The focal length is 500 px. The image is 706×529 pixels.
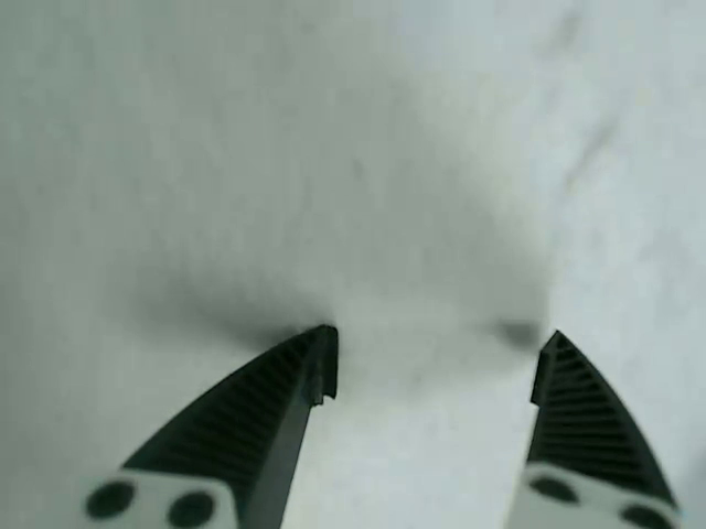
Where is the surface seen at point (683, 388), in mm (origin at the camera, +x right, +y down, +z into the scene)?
(81, 31, 126)

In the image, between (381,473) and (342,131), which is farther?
(381,473)

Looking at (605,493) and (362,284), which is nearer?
(605,493)

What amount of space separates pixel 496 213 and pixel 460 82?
29mm

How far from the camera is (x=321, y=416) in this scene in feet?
0.396

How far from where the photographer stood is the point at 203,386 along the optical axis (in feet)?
0.382

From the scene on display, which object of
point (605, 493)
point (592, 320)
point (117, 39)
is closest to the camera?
point (605, 493)

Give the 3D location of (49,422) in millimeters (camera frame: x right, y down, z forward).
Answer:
(-73, 37, 116)

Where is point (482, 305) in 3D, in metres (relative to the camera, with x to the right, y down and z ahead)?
(0.028, 0.010, 0.116)

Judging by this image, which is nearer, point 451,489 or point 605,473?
point 605,473

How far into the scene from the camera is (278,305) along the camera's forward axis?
11.3 cm

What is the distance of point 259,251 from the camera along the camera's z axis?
0.358ft

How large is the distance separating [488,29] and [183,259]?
3.14 inches

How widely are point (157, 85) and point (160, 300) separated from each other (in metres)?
0.045

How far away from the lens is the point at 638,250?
116mm

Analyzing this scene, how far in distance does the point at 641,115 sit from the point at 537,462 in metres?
0.076

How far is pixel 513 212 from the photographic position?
0.111 meters

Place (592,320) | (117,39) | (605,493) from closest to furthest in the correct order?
1. (605,493)
2. (117,39)
3. (592,320)

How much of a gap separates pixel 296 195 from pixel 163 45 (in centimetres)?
3.8

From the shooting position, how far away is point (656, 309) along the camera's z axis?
12.0 centimetres

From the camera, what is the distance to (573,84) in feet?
0.344

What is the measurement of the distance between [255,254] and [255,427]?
37 mm

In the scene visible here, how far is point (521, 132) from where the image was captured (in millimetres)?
107
